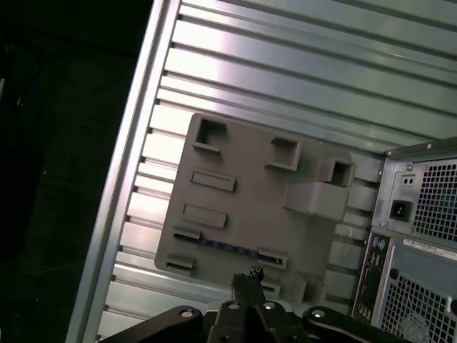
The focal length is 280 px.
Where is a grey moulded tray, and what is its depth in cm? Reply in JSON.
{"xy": [260, 193], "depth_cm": 36.6}
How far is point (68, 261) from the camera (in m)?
1.16
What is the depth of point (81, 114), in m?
1.19
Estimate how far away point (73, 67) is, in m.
1.20
